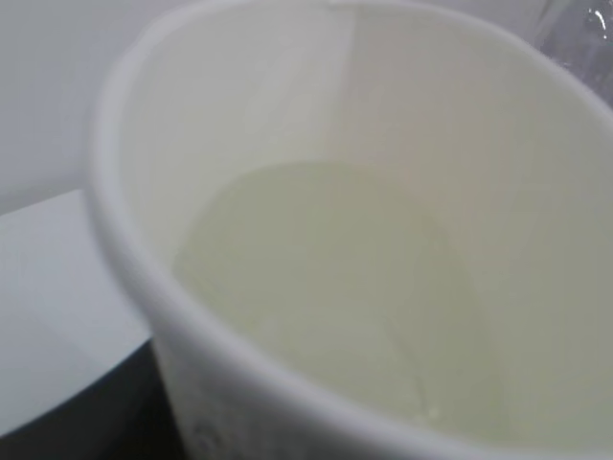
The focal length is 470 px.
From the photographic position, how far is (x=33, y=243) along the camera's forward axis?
0.896 ft

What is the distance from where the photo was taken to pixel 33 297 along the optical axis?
0.241 meters

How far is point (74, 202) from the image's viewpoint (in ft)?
1.027

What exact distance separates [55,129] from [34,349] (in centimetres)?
14.4

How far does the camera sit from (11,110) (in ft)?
0.886

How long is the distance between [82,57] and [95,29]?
19 mm

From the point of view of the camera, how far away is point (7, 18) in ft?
0.802

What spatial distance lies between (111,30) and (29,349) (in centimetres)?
19.2

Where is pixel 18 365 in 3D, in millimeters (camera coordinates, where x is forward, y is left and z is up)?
(209, 126, -66)

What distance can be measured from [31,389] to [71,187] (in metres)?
0.163

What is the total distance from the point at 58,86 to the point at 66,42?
0.088ft

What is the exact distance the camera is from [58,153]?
308mm

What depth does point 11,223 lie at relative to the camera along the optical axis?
11.27 inches

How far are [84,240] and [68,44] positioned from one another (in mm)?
115

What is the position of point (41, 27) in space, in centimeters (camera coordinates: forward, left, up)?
(26.0, 14.5, 10.2)

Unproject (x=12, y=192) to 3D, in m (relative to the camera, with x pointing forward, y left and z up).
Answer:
(0.293, 0.181, 0.014)

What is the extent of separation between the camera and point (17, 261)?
10.21 inches

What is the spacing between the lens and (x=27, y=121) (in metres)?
0.280
